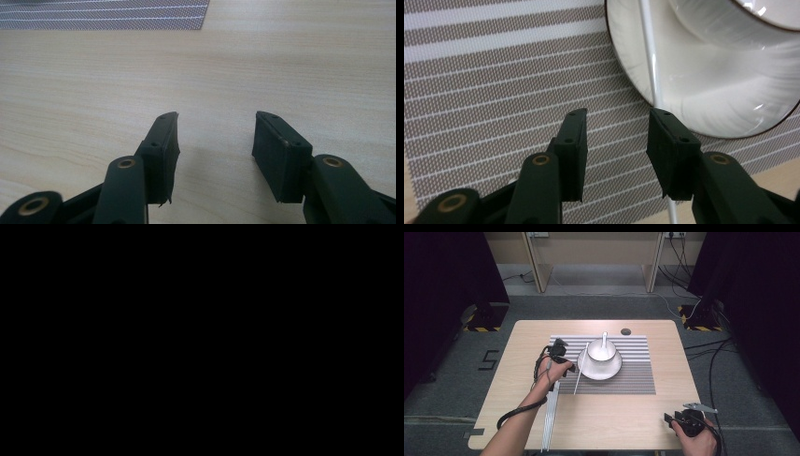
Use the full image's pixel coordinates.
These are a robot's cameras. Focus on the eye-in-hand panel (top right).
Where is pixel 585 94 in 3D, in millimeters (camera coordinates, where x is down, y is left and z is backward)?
(-14, 13, -161)

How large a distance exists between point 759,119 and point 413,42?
0.257 meters

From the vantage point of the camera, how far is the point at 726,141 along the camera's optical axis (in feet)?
0.604

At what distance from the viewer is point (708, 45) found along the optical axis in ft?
0.588

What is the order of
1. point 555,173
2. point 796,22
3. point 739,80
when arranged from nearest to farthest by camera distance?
point 555,173
point 796,22
point 739,80

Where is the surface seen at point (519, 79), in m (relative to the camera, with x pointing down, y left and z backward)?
(-0.024, 0.060, -0.152)

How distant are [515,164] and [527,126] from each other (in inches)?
1.08

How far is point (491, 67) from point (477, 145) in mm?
56

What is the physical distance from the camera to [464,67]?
0.144m

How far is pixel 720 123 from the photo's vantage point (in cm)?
16.2

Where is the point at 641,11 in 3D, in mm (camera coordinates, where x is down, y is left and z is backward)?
(-83, -32, -170)

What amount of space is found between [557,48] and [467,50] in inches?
2.46

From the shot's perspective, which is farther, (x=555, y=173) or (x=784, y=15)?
(x=784, y=15)

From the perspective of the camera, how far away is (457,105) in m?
0.141

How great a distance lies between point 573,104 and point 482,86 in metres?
0.064

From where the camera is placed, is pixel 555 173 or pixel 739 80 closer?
pixel 555 173

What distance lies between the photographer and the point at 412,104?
13.6 centimetres

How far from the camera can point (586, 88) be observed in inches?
6.36

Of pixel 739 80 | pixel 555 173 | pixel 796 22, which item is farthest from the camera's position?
pixel 739 80

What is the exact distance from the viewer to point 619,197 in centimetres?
15.9

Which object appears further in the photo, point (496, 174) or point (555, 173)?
point (496, 174)

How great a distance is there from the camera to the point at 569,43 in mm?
162

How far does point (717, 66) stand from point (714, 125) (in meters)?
0.056
